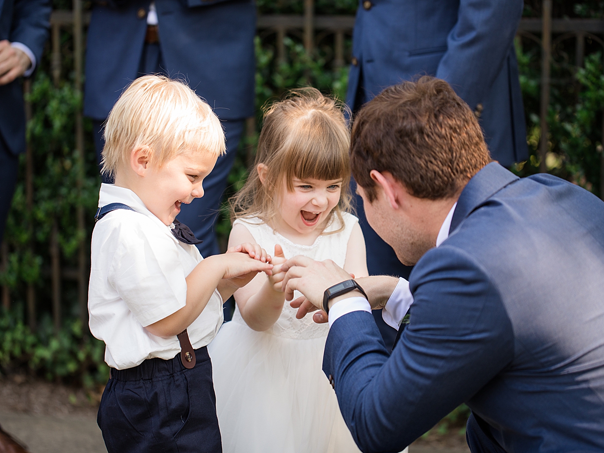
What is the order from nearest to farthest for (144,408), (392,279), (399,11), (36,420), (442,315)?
(442,315), (144,408), (392,279), (399,11), (36,420)

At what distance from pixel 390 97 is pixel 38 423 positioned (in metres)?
2.52

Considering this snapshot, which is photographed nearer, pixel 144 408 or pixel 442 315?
pixel 442 315

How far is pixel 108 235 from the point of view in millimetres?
1704

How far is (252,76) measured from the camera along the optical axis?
9.61 feet

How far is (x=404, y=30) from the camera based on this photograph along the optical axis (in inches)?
103

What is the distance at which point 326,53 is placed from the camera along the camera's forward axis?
3436 millimetres

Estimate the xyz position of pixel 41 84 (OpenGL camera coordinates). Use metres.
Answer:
(-1.32, 0.72, -3.45)

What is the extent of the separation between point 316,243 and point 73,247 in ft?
5.61

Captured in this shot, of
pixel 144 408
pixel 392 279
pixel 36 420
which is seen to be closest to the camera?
pixel 144 408

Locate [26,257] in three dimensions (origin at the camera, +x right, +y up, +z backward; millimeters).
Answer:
(-1432, -164, -3563)

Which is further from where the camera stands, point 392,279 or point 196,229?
point 196,229

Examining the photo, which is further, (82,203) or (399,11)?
(82,203)

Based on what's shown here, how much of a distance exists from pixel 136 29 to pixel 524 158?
1.64 metres

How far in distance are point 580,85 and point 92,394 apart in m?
2.87

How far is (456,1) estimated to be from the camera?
2576 mm

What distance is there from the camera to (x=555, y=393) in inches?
56.4

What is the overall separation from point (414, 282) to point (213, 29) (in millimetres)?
1721

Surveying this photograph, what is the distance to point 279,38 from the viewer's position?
334cm

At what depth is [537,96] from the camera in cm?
322

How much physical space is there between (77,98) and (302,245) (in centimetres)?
175

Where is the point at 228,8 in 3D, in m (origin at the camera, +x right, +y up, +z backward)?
(-0.30, 0.89, -2.82)

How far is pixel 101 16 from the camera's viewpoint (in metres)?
2.86
